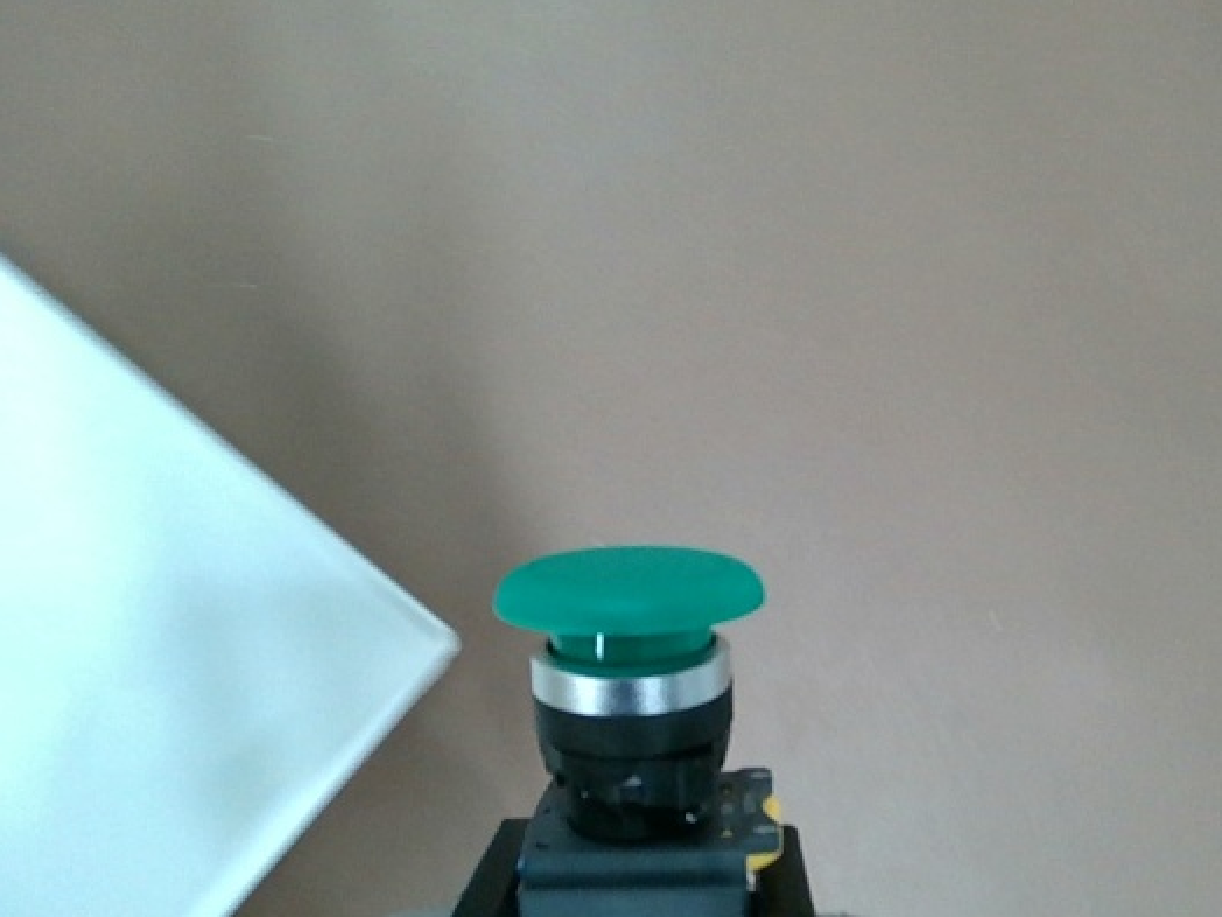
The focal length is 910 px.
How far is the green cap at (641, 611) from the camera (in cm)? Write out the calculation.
True span ≈ 3.6 cm
Opposite edges: (495, 611), (749, 611)
Span in the image = 749 - 495 = 254 px
Distance = focal length × true span / span in the image = 910 × 3.6 / 254 = 12.9 cm
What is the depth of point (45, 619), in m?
0.27
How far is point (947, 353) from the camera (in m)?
0.38
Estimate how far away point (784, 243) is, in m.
0.38
